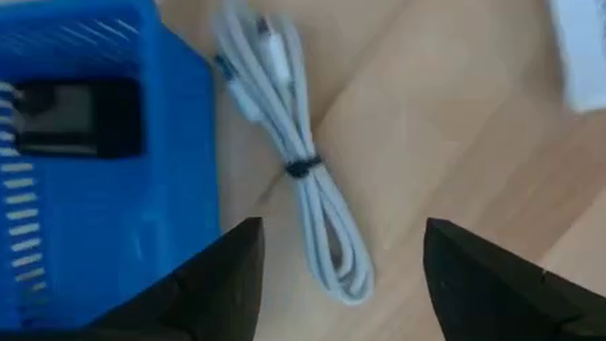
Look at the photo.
Question: So how far away from us is the point at (x=593, y=302) in this picture? (in cm) A rough figure will do. Answer in a sentence.
Answer: The range from the camera to the point at (x=593, y=302) is 7cm.

Question: Which has the larger depth value, the point at (x=187, y=236) or the point at (x=128, y=271)? Answer in a sentence.
Answer: Comparing the point at (x=187, y=236) with the point at (x=128, y=271), the object at greater depth is the point at (x=128, y=271).

Question: Judging from the image, how far is the point at (x=66, y=93) from the point at (x=562, y=225)? (in cm) A rough figure will do. Answer in a sentence.
Answer: distance from the point at (x=66, y=93) to the point at (x=562, y=225) is roughly 19cm

